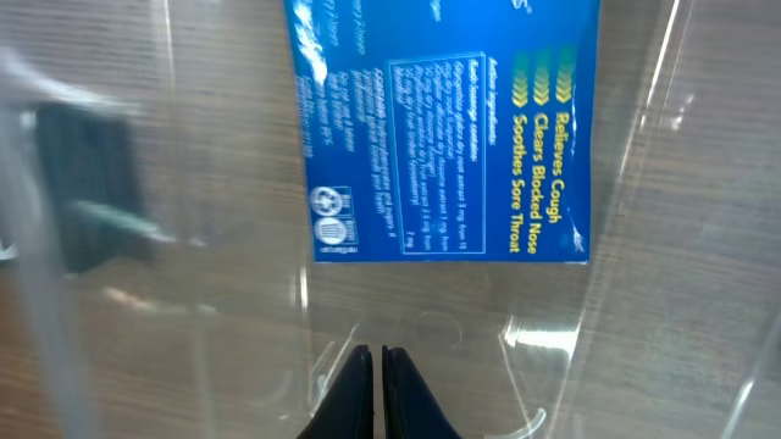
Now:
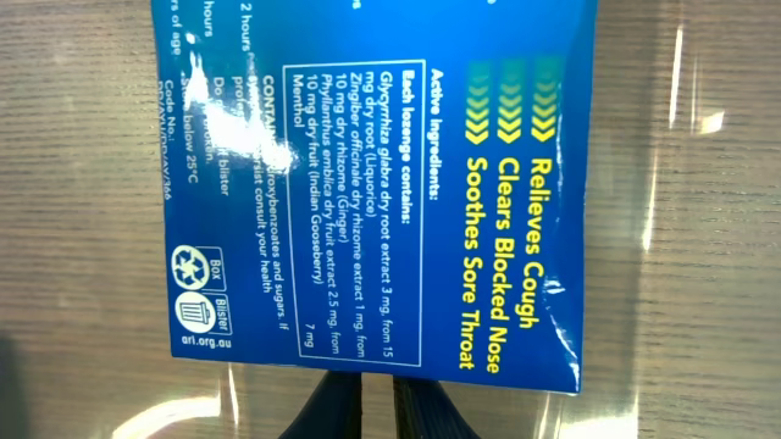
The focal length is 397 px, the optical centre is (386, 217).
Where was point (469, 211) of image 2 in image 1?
moved
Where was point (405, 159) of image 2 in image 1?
moved
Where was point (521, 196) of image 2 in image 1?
moved
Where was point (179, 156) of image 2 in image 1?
moved
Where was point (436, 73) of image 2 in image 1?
moved
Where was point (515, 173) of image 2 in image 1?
moved
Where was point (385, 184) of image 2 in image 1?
moved
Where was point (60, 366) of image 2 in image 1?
[157, 140]
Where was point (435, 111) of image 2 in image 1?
moved
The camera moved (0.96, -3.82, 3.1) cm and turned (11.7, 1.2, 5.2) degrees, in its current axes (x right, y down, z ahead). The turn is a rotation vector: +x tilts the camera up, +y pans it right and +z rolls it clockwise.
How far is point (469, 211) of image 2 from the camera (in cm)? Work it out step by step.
Match in image 1: it moved, so can't triangulate
Estimated depth ~ 6.2 cm
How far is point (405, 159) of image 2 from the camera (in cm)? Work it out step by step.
Match in image 1: it moved, so can't triangulate
Estimated depth ~ 6.1 cm
